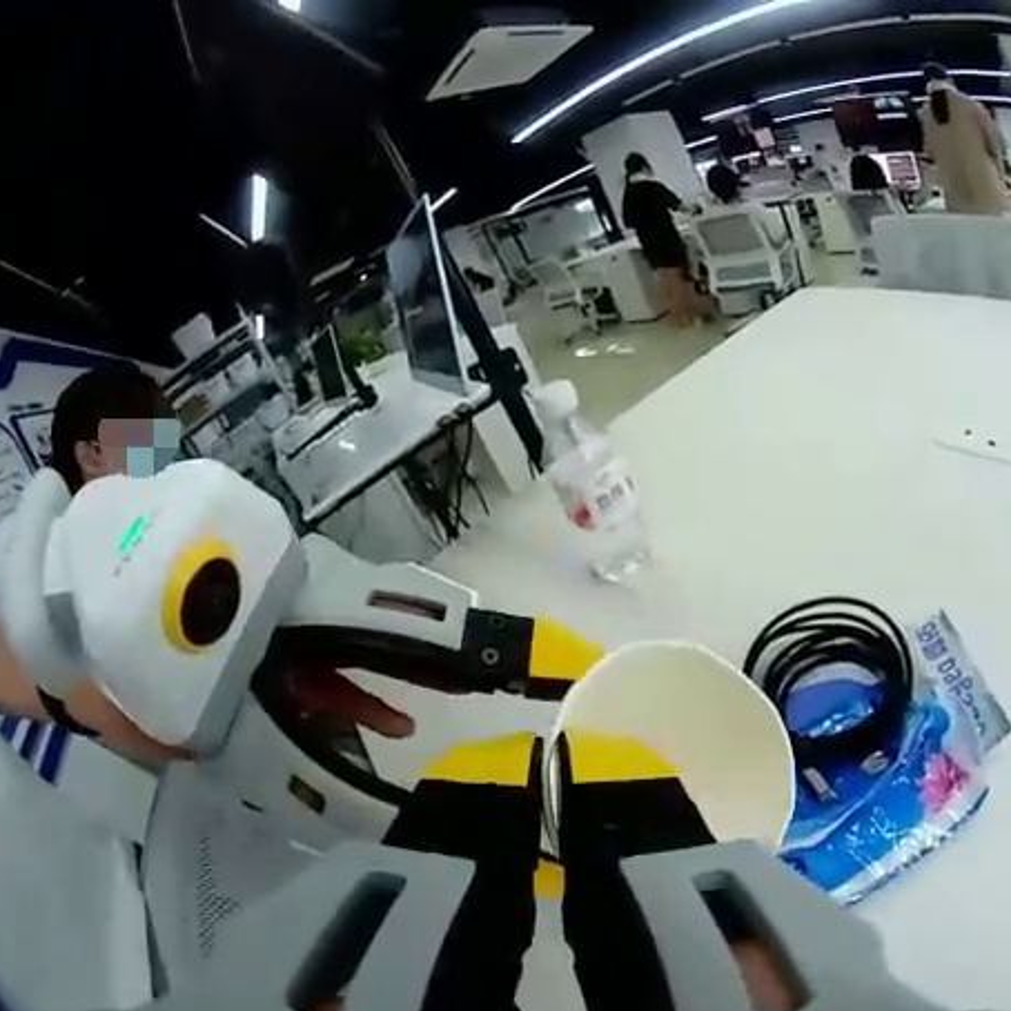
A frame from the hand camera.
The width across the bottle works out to 2.1 in.
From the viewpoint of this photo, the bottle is 13.5 in away.
